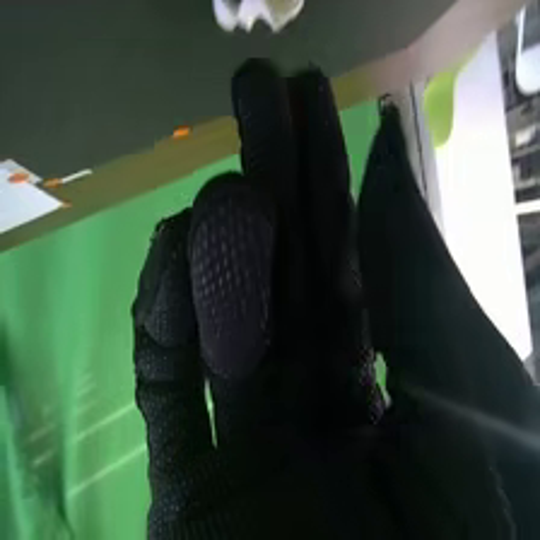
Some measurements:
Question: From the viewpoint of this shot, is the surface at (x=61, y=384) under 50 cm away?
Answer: No

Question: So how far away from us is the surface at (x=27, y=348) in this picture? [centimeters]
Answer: 101.2 cm

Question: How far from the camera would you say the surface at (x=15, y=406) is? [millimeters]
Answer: 996 mm

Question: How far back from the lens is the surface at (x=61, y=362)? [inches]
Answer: 41.2 in

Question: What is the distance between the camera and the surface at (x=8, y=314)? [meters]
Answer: 0.993 m

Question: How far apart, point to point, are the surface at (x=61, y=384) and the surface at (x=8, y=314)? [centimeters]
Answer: 22.5 cm

